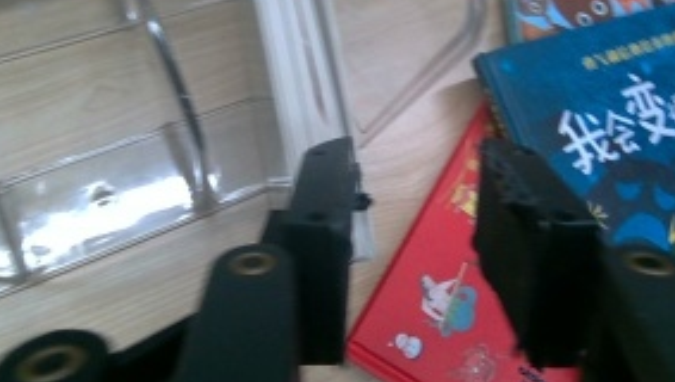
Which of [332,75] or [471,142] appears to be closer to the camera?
[332,75]

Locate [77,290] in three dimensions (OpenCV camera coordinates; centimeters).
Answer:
(-11.2, 4.3, 23.1)

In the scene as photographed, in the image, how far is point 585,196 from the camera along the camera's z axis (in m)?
0.26

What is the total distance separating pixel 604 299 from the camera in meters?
0.07

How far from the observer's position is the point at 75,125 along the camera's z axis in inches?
9.58

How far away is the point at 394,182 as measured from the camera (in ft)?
0.89

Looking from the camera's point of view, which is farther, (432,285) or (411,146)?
(411,146)

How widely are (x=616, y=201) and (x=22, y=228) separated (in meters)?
0.28

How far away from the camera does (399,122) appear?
27.7 centimetres

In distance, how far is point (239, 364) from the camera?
59mm

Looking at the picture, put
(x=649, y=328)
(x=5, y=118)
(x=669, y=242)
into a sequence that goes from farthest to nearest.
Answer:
(x=669, y=242)
(x=5, y=118)
(x=649, y=328)

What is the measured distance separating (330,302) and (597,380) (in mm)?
40

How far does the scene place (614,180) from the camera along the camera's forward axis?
264 millimetres

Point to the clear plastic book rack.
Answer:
[98,127]

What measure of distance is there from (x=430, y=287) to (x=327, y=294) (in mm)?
181

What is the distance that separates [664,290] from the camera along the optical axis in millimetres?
66

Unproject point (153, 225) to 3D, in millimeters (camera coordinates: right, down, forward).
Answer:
(-84, 16, 242)

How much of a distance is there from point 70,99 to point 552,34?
25.4 cm
